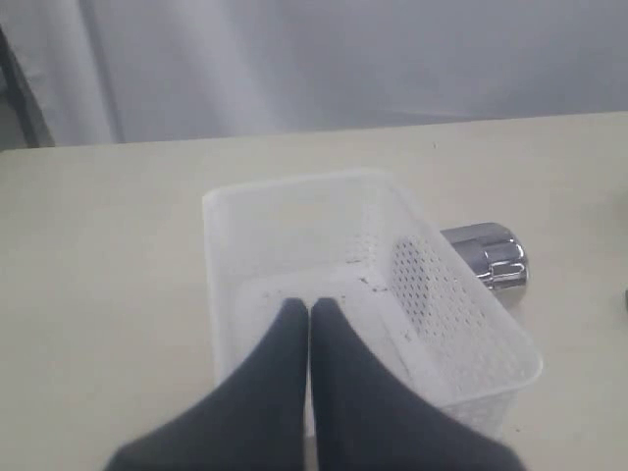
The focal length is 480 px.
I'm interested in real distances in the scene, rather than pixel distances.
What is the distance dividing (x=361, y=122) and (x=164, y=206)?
1.280ft

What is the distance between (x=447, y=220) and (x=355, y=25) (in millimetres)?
362

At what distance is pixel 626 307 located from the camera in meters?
0.378

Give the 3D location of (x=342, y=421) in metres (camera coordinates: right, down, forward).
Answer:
(0.004, 0.028, 0.066)

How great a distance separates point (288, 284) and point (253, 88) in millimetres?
410

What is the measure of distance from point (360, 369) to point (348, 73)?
0.707m

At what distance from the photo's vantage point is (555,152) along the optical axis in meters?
0.613

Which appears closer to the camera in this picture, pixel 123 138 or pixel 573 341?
pixel 573 341

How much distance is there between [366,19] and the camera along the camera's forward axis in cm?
70.2

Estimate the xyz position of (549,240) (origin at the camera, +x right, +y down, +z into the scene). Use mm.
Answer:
(222, 25, 454)

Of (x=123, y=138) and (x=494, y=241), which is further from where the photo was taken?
(x=123, y=138)

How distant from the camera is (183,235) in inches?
18.91

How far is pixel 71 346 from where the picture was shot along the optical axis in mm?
358

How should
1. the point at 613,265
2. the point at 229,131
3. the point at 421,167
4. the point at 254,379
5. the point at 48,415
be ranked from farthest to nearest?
the point at 229,131, the point at 421,167, the point at 613,265, the point at 48,415, the point at 254,379

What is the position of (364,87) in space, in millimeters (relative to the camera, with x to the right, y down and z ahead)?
(83, -199, 762)

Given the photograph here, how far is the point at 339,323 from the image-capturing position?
0.101 metres

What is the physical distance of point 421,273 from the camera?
1.148 ft

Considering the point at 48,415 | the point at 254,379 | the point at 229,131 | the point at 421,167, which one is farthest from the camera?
the point at 229,131

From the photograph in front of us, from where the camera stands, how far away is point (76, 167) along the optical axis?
0.618 metres

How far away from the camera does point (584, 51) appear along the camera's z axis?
0.775 m

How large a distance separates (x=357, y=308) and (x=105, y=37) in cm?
51.5

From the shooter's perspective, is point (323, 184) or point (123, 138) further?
point (123, 138)

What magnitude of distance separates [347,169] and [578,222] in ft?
0.832
